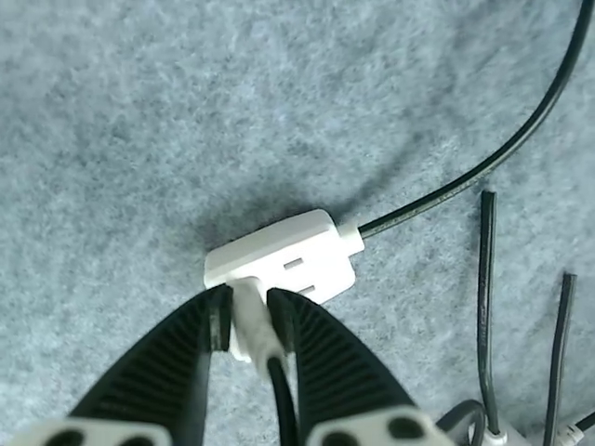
Point to the white outlet socket, then give the depth in centimetres. -> (x=279, y=255), 14.9 cm
Locate a small white plug and estimate the distance from the camera (centimetres). -> (x=254, y=338), 11.3 cm
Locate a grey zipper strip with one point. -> I can't see the grey zipper strip here.
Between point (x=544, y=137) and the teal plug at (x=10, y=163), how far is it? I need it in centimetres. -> I can't see the teal plug here.
